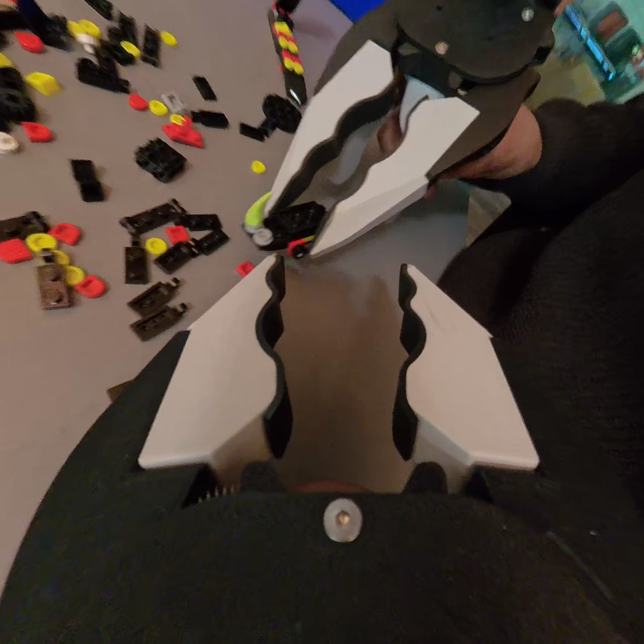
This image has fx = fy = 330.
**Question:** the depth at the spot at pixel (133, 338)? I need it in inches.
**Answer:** 5.5

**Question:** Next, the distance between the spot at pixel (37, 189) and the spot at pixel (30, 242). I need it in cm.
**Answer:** 2.7

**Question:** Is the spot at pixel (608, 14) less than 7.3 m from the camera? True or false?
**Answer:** True

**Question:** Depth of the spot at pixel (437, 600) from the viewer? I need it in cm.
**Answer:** 4.5

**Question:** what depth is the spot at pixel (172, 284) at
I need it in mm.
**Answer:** 149

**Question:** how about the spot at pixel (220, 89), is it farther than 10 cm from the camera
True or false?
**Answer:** True

